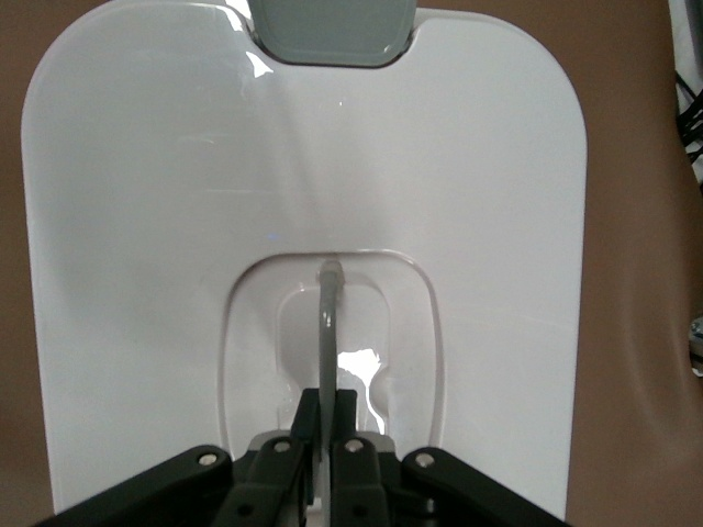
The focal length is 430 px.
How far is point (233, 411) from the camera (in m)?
0.179
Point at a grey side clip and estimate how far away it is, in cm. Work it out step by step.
Location: (365, 33)
Edges: (256, 33), (410, 33)
Apparent size = 410 - 256 = 154 px
Actual size ≈ 5.8 cm
Depth = focal length × actual size / apparent size = 430 × 5.8 / 154 = 16.2 cm
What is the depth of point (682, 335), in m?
0.545
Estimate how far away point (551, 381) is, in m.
0.188
